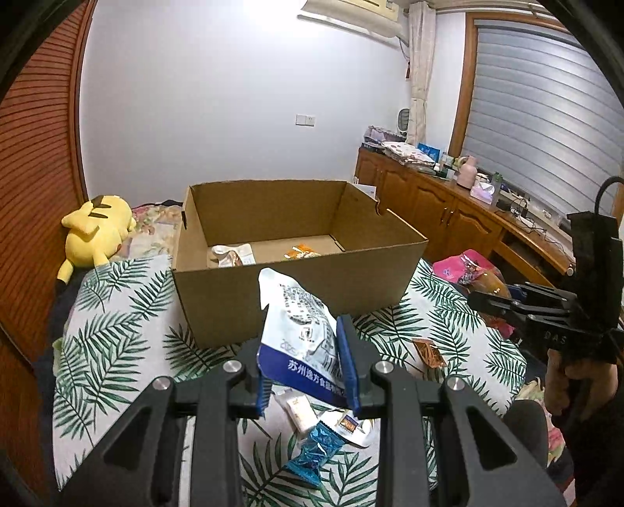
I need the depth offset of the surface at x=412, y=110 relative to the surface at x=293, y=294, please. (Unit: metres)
It's 1.56 meters deeper.

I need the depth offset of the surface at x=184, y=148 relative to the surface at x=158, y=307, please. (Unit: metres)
It's 1.28 meters deeper.

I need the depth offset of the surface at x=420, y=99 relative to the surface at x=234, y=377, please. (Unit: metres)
It's 1.53 meters deeper.

